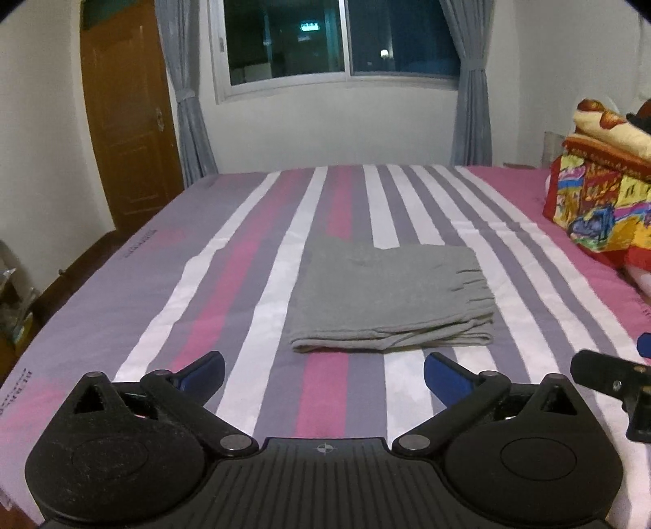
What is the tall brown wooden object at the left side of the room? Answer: It is a door.
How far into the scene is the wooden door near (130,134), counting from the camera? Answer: The camera is 1766mm from the wooden door near (130,134).
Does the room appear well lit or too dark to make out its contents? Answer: The room appears well lit, and its contents can be made out clearly.
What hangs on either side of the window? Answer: Grey-blue curtains hang on either side of the window.
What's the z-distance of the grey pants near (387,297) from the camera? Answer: Somewhere near 444mm.
